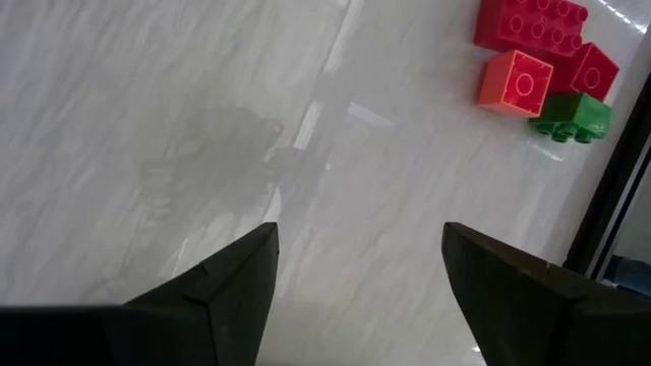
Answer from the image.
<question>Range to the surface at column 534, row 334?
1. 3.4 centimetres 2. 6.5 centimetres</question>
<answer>2.</answer>
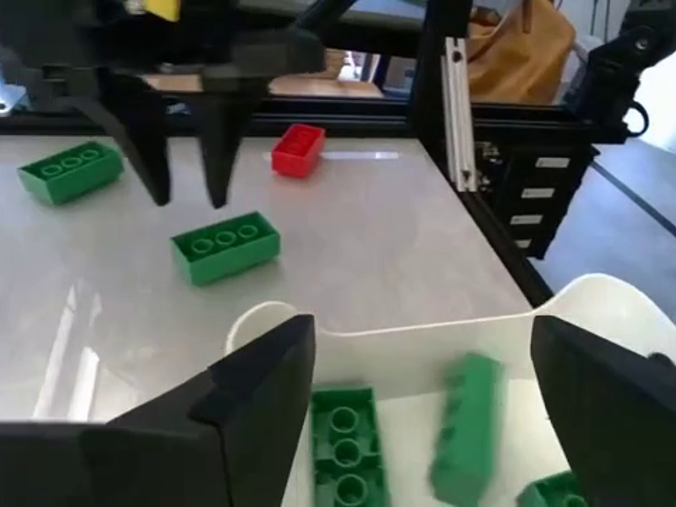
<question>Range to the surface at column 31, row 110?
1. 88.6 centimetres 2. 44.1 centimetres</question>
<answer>2.</answer>
